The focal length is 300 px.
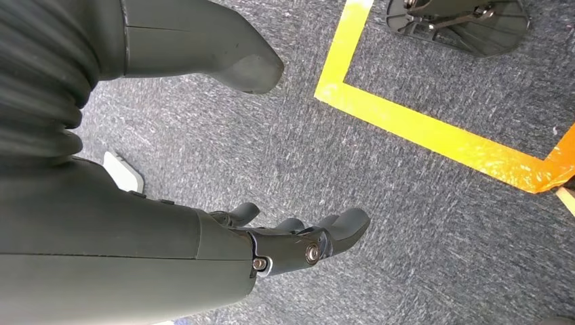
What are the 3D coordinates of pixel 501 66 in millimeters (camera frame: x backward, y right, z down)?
(-517, 370, -165)

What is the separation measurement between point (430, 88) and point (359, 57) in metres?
0.17

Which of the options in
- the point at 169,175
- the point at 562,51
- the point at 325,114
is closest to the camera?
the point at 562,51

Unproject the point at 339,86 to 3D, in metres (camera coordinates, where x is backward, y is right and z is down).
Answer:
(-0.701, 0.122, -0.176)

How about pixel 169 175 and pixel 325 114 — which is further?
pixel 169 175

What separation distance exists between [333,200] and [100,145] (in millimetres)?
1278

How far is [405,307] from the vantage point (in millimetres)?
692

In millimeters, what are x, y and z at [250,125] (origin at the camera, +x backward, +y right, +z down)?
(-881, -105, -106)

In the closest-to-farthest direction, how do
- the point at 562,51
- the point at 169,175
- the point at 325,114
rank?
the point at 562,51 → the point at 325,114 → the point at 169,175

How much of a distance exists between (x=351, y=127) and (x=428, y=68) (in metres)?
0.20

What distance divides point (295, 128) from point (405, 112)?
280 millimetres

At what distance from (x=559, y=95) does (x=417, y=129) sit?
22.2 cm

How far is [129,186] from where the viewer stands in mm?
1289

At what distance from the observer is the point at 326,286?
0.81 metres

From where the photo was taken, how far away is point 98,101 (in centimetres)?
142.2

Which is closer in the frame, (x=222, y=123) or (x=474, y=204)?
(x=474, y=204)

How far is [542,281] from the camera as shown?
20.88 inches

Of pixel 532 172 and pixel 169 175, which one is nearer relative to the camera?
pixel 532 172

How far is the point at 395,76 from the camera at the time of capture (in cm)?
62.5

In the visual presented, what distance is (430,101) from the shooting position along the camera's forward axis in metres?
0.59

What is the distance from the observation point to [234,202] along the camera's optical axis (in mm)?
974

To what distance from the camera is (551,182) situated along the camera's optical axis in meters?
0.50

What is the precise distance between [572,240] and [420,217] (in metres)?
0.24
